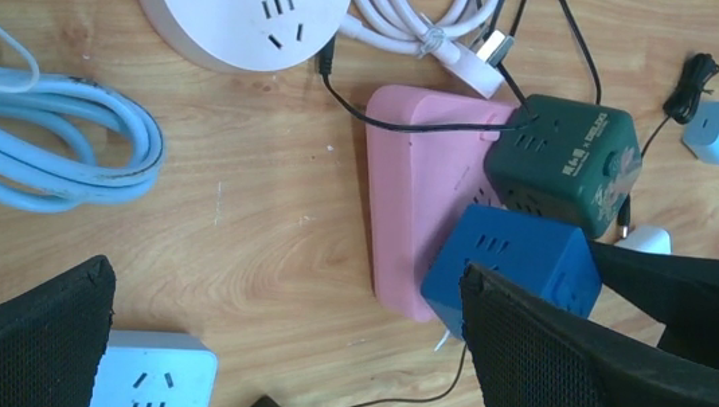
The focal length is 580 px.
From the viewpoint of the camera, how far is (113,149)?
247 mm

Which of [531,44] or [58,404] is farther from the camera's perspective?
[531,44]

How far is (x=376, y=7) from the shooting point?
31.2 centimetres

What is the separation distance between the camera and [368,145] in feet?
1.04

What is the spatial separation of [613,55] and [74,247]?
1.338 ft

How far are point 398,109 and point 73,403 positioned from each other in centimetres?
22.3

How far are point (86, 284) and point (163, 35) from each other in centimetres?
15.8

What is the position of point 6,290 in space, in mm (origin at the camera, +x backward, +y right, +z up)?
(-228, -150, -37)

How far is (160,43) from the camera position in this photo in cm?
25.1

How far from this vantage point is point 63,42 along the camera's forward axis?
0.741 feet

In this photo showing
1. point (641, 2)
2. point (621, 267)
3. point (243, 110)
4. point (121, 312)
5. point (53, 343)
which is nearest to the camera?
point (53, 343)

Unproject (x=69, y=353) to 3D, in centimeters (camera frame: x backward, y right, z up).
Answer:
(-11.3, -6.0, -3.1)

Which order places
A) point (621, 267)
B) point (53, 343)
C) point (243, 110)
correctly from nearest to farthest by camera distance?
point (53, 343)
point (243, 110)
point (621, 267)

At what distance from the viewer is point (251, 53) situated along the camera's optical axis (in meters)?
0.25

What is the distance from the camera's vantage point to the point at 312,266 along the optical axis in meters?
0.33

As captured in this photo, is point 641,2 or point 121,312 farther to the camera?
point 641,2

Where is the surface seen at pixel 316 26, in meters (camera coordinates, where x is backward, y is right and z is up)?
(-0.266, -0.020, 0.082)

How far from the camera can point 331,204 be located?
325 mm

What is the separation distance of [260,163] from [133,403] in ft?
0.42

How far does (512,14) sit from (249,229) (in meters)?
0.23

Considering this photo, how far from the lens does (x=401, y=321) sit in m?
0.38

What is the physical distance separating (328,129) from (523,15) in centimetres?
16.9
